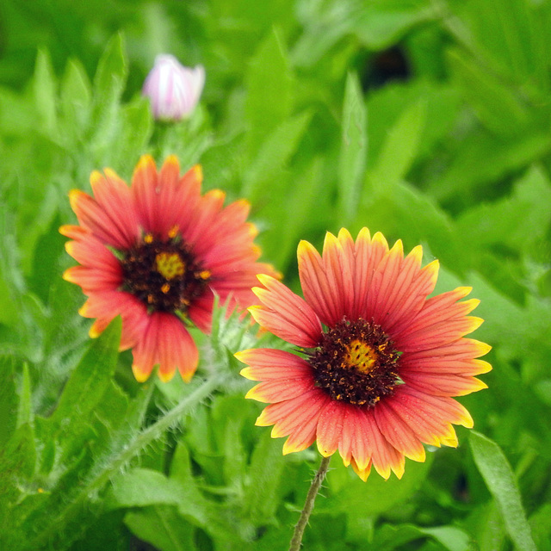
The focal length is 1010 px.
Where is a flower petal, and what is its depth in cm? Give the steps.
Pixel: (272, 364)
Edges: (235, 356), (311, 368)
Size in the image = sqrt((311 - 235)**2 + (368 - 356)**2) = 77 px
Real size ~ 1.8 cm
Depth = focal length * real size / size in the image = 1010 * 1.8 / 77 = 23.6 cm
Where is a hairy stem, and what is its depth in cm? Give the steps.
Pixel: (126, 457)
Edges: (34, 541), (219, 374)
Size in the image = sqrt((219 - 34)**2 + (541 - 374)**2) = 249 px
Real size ~ 6.1 cm
Depth = focal length * real size / size in the image = 1010 * 6.1 / 249 = 24.7 cm
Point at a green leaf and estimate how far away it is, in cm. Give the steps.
Pixel: (351, 149)
Edges: (344, 221), (355, 75)
Size in the image = sqrt((355 - 344)**2 + (221 - 75)**2) = 146 px
Real size ~ 4.7 cm
Depth = focal length * real size / size in the image = 1010 * 4.7 / 146 = 32.5 cm
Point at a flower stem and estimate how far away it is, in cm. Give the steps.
Pixel: (309, 504)
Edges: (292, 550), (330, 455)
Size in the image = sqrt((330 - 292)**2 + (550 - 455)**2) = 102 px
Real size ~ 2.2 cm
Depth = focal length * real size / size in the image = 1010 * 2.2 / 102 = 21.8 cm
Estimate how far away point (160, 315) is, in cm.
27.6
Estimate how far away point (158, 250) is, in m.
0.292
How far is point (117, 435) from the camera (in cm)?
25.4
